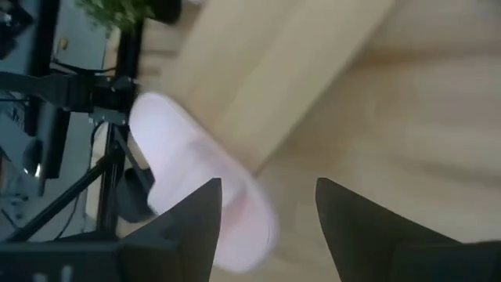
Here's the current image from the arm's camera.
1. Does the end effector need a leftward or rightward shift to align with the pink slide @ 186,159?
left
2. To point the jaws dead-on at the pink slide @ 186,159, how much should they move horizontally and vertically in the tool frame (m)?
left: 0.071 meters, down: 0.047 meters
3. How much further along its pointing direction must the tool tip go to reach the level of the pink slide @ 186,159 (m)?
0.132 meters
